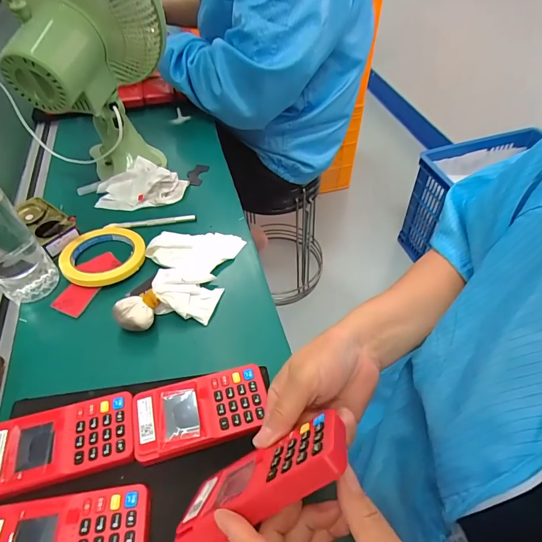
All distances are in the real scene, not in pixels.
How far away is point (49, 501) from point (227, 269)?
287 mm

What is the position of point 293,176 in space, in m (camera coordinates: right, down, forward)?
(0.056, -0.233, 0.892)

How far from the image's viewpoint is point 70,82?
1.892 ft

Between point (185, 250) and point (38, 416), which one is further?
point (185, 250)

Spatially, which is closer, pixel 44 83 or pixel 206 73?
pixel 44 83

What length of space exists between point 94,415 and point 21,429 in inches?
2.38

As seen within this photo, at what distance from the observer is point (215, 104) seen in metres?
0.664

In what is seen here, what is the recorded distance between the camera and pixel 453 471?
213 mm

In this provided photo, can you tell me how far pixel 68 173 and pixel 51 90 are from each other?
21.3 cm

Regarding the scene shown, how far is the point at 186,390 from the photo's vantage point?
341 mm

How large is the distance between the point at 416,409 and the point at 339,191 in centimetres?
155.4

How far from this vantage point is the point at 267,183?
2.981ft

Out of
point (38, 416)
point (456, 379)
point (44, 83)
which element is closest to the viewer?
point (456, 379)

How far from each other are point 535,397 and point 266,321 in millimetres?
297

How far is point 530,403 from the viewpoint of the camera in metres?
0.185

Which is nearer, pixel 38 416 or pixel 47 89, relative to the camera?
pixel 38 416

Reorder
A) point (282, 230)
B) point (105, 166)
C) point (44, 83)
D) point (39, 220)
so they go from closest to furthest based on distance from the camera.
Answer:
point (44, 83) → point (39, 220) → point (105, 166) → point (282, 230)

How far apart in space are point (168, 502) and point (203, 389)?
9.5 cm

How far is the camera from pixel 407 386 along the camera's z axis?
329 mm

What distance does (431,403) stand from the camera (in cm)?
26.1

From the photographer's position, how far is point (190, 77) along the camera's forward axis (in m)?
0.648

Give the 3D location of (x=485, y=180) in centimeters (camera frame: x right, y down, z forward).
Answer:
(22.3, -9.4, 37.8)

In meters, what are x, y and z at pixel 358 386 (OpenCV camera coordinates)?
(0.070, 0.093, 0.293)
